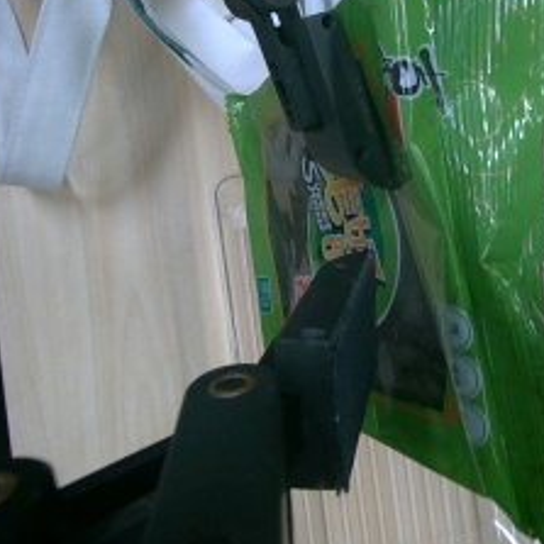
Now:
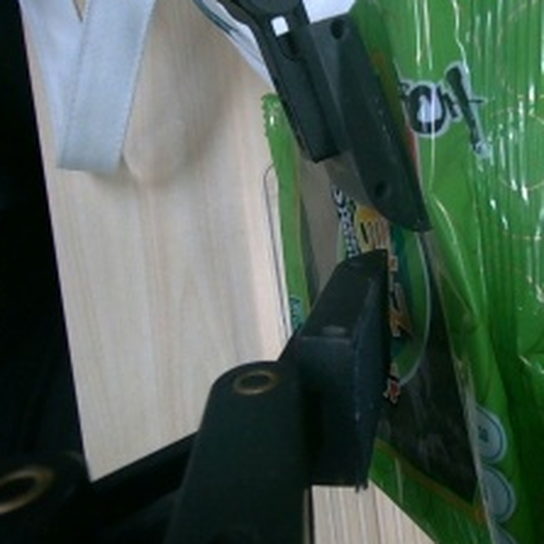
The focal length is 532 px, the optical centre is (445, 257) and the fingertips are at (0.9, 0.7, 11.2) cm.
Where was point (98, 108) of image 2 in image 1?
[44, 124]
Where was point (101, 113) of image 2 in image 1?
[47, 129]
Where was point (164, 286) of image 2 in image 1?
[107, 305]
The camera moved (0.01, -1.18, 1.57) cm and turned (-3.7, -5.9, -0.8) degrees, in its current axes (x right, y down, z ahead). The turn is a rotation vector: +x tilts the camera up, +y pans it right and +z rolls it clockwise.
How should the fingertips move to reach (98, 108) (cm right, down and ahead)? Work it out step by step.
In image 1: (44, 124)
Lens distortion: small, but there's too little parallax to triangulate reliably
Depth ≈ 23.7 cm
Right of the camera ≈ -15.6 cm
Down from the camera ≈ -6.7 cm
Offset = (right, down, depth) - fingertips = (-15.6, -6.7, 23.7) - (0.9, 0.7, 11.2) = (-16.5, -7.4, 12.5) cm
Would closing now pinch that exact spot? no
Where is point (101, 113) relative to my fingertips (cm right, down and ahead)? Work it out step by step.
In image 1: (47, 129)
Lens distortion: small
Without the rotation = (47, 129) rotated by (3.7, 5.9, 0.8) degrees = (123, 97)
Parallax in x = 123 - 101 = 22 px
Pixels from centre = 123 - 445 = -322 px
Depth = (focal length * move right - pixels from centre * move ahead) / parallax = (532 * 0.01 - (-322) * 1.57) / 22 = (5.32 - (-505.54)) / 22 = 510.86 / 22 = 23.2 cm
Right of the camera ≈ -15.2 cm
Down from the camera ≈ -6.4 cm
Offset = (right, down, depth) - fingertips = (-15.2, -6.4, 23.2) - (0.9, 0.7, 11.2) = (-16.1, -7.1, 12.0) cm
Would closing now pinch that exact spot? no
